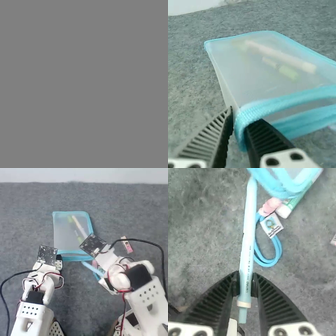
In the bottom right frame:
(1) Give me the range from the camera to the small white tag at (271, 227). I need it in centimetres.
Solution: 23.0 cm
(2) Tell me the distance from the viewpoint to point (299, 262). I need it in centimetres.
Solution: 25.0 cm
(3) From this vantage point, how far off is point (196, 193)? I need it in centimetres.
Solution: 22.1 cm
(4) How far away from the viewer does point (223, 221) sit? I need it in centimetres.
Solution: 23.0 cm
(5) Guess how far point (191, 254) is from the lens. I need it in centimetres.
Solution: 23.4 cm
